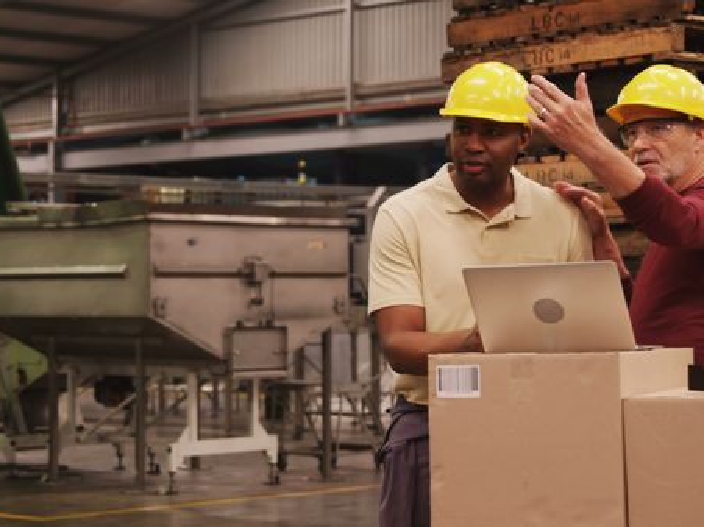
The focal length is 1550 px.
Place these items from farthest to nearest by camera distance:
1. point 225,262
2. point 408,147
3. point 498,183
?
point 408,147 > point 225,262 > point 498,183

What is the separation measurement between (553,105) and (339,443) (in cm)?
1082

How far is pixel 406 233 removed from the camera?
431 cm

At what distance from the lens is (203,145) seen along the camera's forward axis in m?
27.9

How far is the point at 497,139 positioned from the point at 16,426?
30.1ft

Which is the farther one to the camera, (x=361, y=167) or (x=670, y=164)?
(x=361, y=167)

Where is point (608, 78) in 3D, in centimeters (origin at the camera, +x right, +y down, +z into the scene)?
(126, -91, 758)

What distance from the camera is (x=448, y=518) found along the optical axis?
380cm

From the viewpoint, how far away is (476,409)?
3759 mm

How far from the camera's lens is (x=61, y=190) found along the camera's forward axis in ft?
77.5

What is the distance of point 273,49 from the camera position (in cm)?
2772

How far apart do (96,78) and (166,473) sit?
1820cm

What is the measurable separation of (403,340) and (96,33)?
25.6m

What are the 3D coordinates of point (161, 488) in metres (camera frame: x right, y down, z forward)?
(-1.44, 1.70, 11.73)

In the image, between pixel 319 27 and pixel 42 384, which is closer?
pixel 42 384

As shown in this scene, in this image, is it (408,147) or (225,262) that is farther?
(408,147)

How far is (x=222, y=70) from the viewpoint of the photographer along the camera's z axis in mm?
28440

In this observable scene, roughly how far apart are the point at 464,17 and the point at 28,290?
5.23 m

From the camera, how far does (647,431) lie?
3585 millimetres

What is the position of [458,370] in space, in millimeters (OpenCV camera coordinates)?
(260, 262, 3789)

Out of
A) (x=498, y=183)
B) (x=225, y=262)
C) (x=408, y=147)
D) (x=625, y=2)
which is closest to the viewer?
(x=498, y=183)

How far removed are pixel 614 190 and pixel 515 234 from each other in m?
0.50

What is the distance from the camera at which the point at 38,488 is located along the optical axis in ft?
39.3
